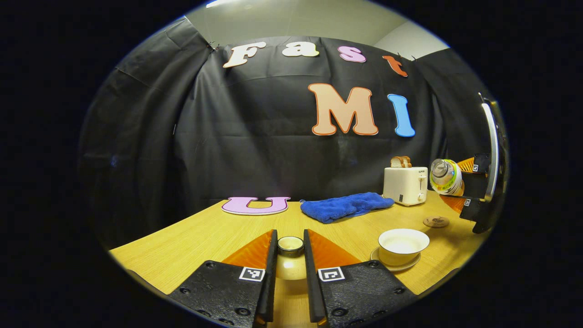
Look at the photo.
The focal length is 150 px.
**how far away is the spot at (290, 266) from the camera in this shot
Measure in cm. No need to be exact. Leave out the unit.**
9

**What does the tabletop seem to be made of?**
Light-coloured wood

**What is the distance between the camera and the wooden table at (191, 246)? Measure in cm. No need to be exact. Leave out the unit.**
21

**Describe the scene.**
Two gripper fingers hold a small jar-like object over a light wooden table, where there is a blue cloth, a white toaster with bread in it and a white cup on a saucer. At the right, another gripper holds a can-like container. Colourful letters are fixed to a black curtain behind the table, and another letter rests on the tabletop.

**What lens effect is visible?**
Fisheye distortion with black edges

